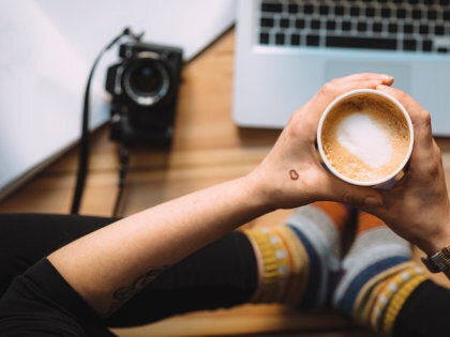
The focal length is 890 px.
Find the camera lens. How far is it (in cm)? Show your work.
Pixel: (146, 80)
Edges: (140, 58), (151, 104)
Size in the image = √((151 - 140)² + (104 - 58)²) = 47 px
Real size ≈ 5.7 cm
Distance = focal length · real size / size in the image = 890 · 5.7 / 47 = 107.9 cm
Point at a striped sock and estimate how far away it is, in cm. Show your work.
Pixel: (299, 256)
Edges: (270, 302), (333, 202)
Size in the image = √((333 - 270)² + (302 - 202)²) = 118 px
Real size ≈ 14.9 cm
Distance = focal length · real size / size in the image = 890 · 14.9 / 118 = 112.4 cm
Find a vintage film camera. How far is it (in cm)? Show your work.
Pixel: (144, 93)
Edges: (138, 143), (150, 44)
Size in the image = √((150 - 138)² + (143 - 44)²) = 100 px
Real size ≈ 12.1 cm
Distance = focal length · real size / size in the image = 890 · 12.1 / 100 = 107.7 cm
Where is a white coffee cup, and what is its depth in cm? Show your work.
Pixel: (365, 138)
Edges: (342, 94), (391, 185)
Size in the image = √((391 - 342)² + (185 - 94)²) = 103 px
Real size ≈ 10.0 cm
Distance = focal length · real size / size in the image = 890 · 10.0 / 103 = 86.4 cm
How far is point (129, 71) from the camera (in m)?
1.06
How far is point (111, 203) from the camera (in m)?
1.10
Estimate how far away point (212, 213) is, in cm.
90.7
